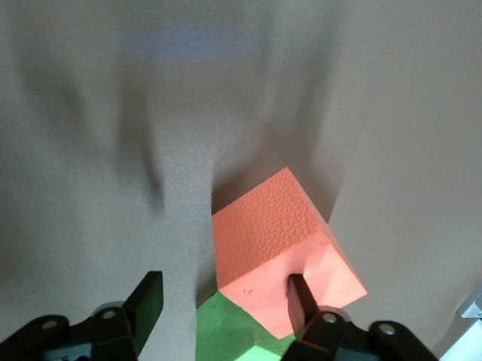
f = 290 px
[INFO] the orange block left-right relation to gripper: right
[INFO] Wrist image vertical direction from the gripper's centerline for the orange block: up
[INFO] depth of the orange block: 15 cm
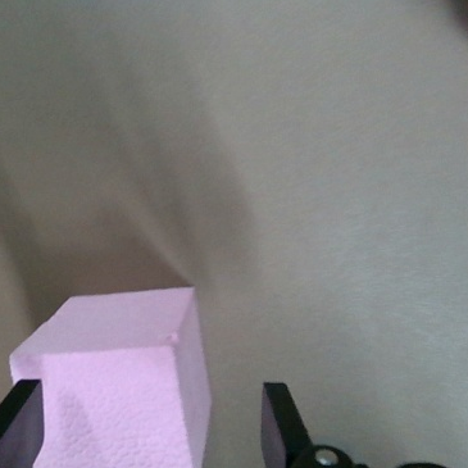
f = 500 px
[INFO] the pink block near x=118, y=359 left-right relation to gripper: left
[INFO] Wrist image vertical direction from the gripper's centerline for the pink block near x=118, y=359: up
[INFO] depth of the pink block near x=118, y=359: 16 cm
